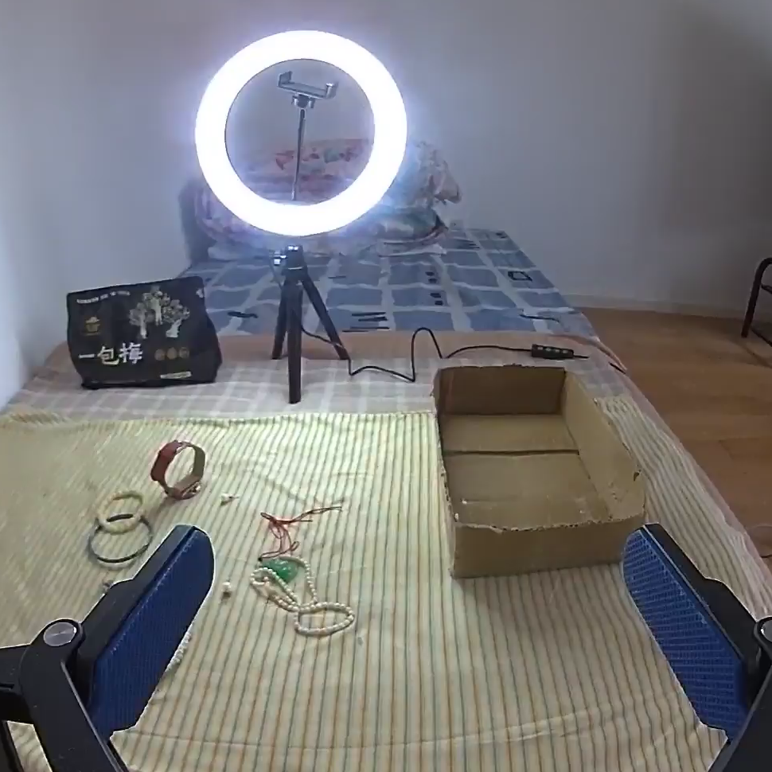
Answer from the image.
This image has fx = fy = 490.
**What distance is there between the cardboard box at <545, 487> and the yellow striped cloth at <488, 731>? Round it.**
~26 centimeters

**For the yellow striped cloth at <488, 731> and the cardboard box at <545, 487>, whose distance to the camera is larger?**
Probably the cardboard box.

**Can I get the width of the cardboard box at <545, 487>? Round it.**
Around 19 centimeters, I'd say.

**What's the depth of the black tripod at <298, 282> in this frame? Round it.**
Close to 63 centimeters.

